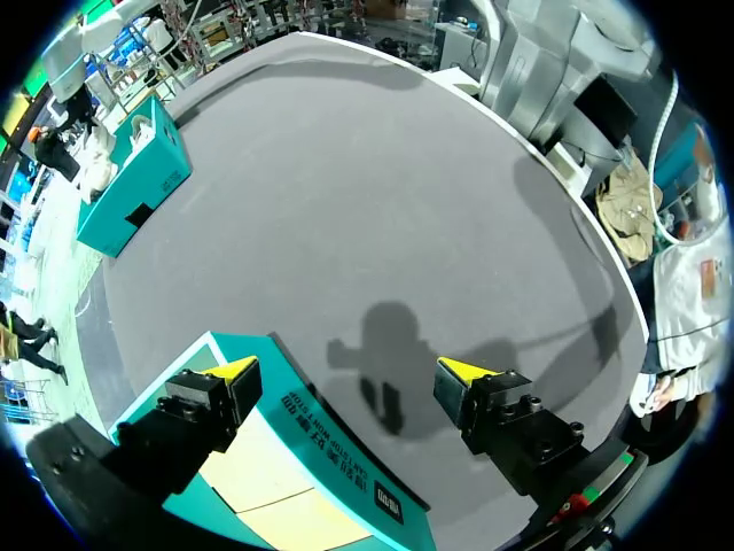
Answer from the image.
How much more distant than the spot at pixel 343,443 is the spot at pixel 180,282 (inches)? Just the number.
3.8
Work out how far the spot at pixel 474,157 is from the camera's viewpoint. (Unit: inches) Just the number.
14.8
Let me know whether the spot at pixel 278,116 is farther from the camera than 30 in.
No.
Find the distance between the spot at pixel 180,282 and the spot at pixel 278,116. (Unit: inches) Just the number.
15.6
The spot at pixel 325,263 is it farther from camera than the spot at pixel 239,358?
Yes.
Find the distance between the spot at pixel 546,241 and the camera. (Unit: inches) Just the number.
13.0
